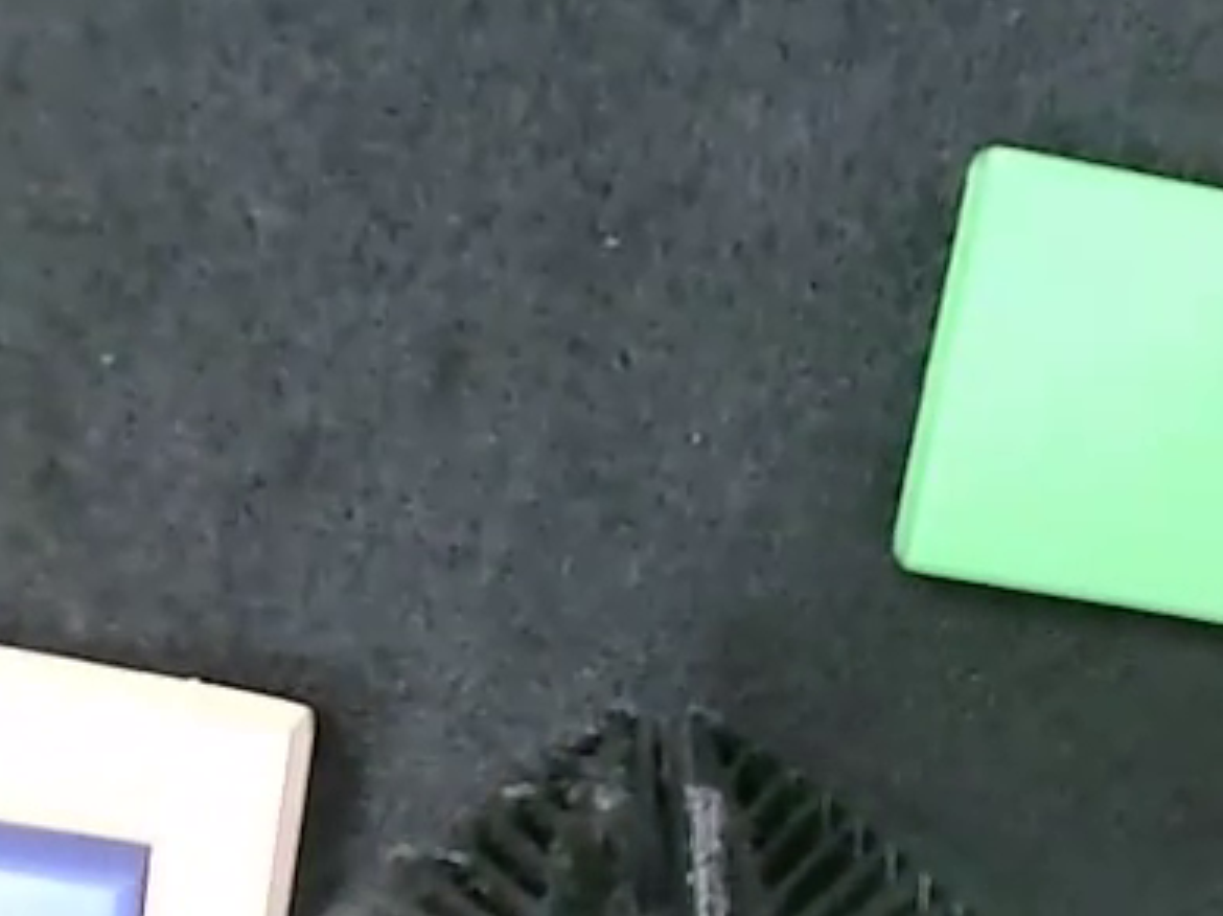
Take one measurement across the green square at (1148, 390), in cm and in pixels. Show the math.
True span ~ 3.6 cm
Edges: (1106, 605), (1189, 183)
Span in the image = sqrt((1189 - 1106)**2 + (605 - 183)**2) = 430 px
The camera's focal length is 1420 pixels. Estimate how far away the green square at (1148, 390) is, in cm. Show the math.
Depth = focal length * true span / span in the image = 1420 * 3.6 / 430 = 11.9 cm
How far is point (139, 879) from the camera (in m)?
0.125
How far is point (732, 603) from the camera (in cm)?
13.2
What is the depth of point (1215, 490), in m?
0.122
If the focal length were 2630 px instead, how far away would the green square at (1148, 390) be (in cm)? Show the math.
Depth = focal length * true span / span in the image = 2630 * 3.6 / 430 = 22.0 cm
